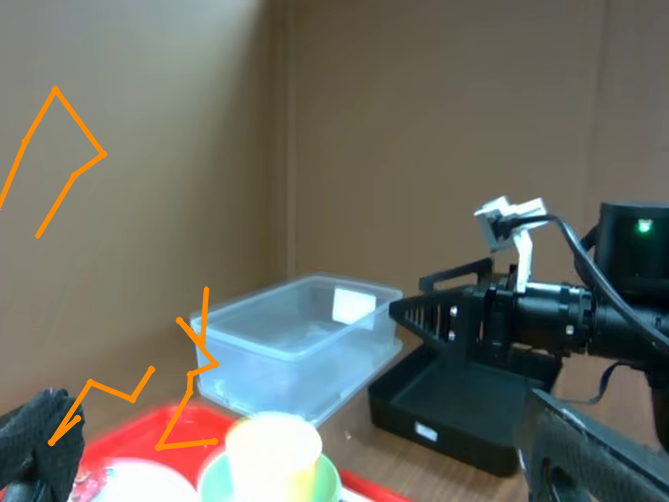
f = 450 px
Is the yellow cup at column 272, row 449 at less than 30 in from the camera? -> yes
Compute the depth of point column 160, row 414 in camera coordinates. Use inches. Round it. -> roughly 20 in
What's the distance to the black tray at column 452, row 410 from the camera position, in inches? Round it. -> roughly 23 in
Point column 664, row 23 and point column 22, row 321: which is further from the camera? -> point column 664, row 23
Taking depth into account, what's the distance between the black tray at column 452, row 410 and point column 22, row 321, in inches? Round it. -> roughly 24 in
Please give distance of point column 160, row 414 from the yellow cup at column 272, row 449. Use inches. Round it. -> roughly 9 in
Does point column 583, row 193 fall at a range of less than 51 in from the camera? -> yes
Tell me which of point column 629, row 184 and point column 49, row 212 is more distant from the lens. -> point column 629, row 184
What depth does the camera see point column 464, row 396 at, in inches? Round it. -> roughly 25 in
